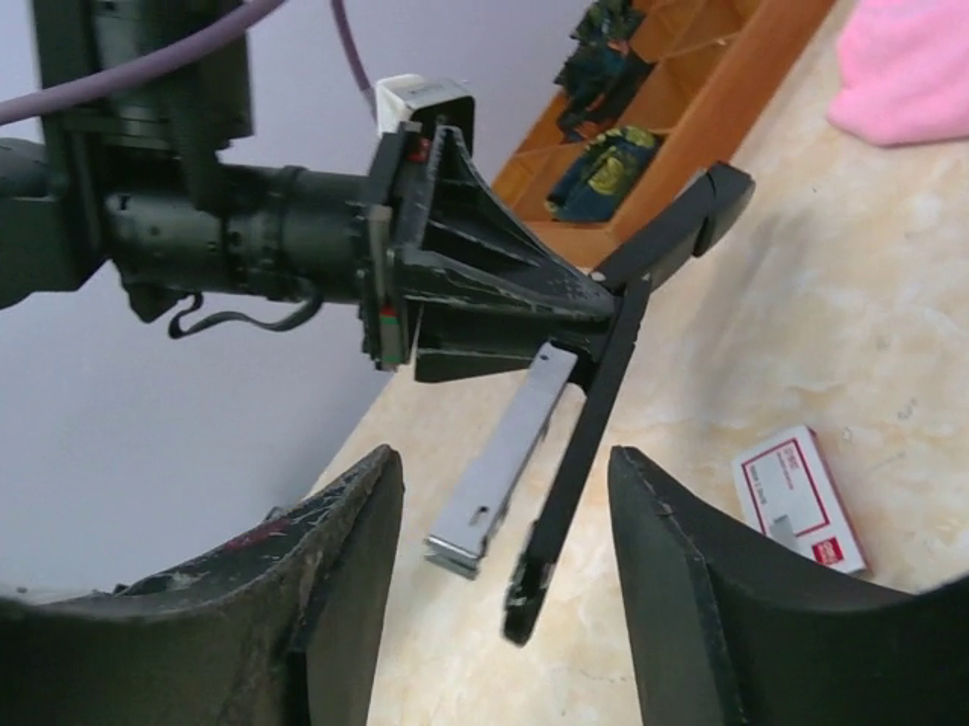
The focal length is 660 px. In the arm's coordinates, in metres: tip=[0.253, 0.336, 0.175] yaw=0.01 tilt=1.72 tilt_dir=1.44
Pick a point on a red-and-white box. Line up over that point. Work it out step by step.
Red-and-white box: at (792, 507)
Spot straight below the gripper: (835, 702)
Error right in the picture ~ 0.016 m (measured in the arm's xy plane; from this camera angle, the point appears left of the landing spot)
Error up in the picture ~ 0.067 m
Picture right, in the arm's axes = (cos(yaw), sin(yaw)) = (cos(0.01), sin(0.01)) = (1.000, 0.010)
Picture up, in the arm's axes = (-sin(yaw), cos(yaw)) = (-0.010, 1.000)
Move = error right * picture right + error up * picture up = 0.016 * (1.000, 0.010) + 0.067 * (-0.010, 1.000) = (0.015, 0.067) m
Target = tip + move = (0.253, 0.336) + (0.015, 0.067) = (0.268, 0.403) m
Length of the move = sqrt(0.015**2 + 0.067**2) = 0.069 m
Lined up to begin with (within 0.02 m)? 0.069 >= 0.02, so no
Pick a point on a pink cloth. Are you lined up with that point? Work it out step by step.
Pink cloth: at (957, 67)
Spot straight below the gripper: (835, 702)
Error right in the picture ~ 0.175 m
Error up in the picture ~ 0.226 m
Picture right, in the arm's axes = (cos(yaw), sin(yaw)) = (cos(0.01), sin(0.01)) = (1.000, 0.010)
Picture up, in the arm's axes = (-sin(yaw), cos(yaw)) = (-0.010, 1.000)
Move = error right * picture right + error up * picture up = 0.175 * (1.000, 0.010) + 0.226 * (-0.010, 1.000) = (0.173, 0.228) m
Target = tip + move = (0.253, 0.336) + (0.173, 0.228) = (0.426, 0.564) m
Length of the move = sqrt(0.173**2 + 0.228**2) = 0.286 m
Lined up (within 0.02 m)? 0.286 >= 0.02, so no
